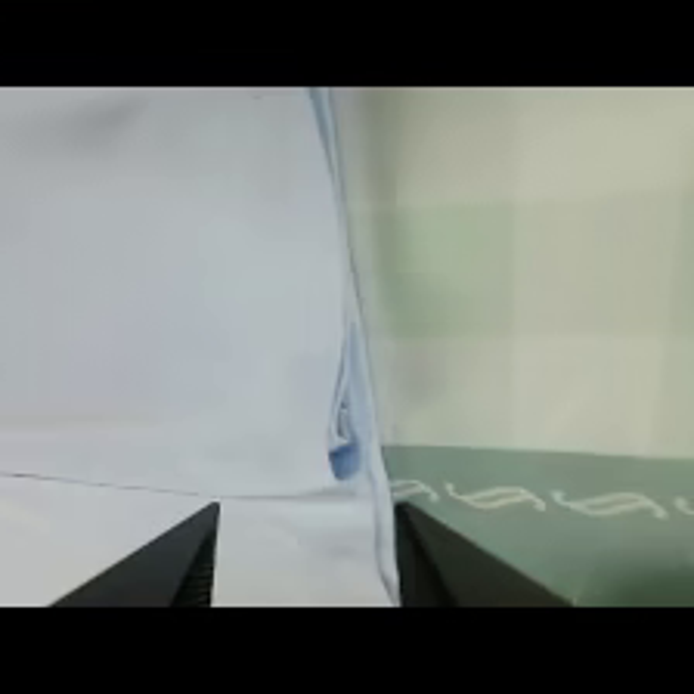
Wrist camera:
**Question:** Calculate the distance from the point at [469, 308] to the point at [506, 546]. (Unit: millimetres) Reply in plain English.
**Answer:** Approximately 97 millimeters.

**Question:** Quick one: depth of the point at [506, 546], in millimetres? Reply in plain English.
**Answer:** Close to 258 millimeters.

**Question:** Which of the point at [491, 184] or the point at [339, 295] is the shorter distance from the camera? Reply in plain English.
**Answer:** Going with the point at [491, 184].

**Question:** Distance between the point at [491, 184] and the point at [568, 292] please
(Unit: millimetres) Reply in plain English.
**Answer:** Approximately 38 millimeters.

**Question:** From where this photo was taken, how far away is the point at [379, 240], in millimetres? Reply in plain English.
**Answer:** About 211 millimeters from the camera.

**Question:** What's the straight distance from the point at [348, 382] over to the point at [339, 295], in millimetres? Reply in plain English.
**Answer:** 33 millimeters

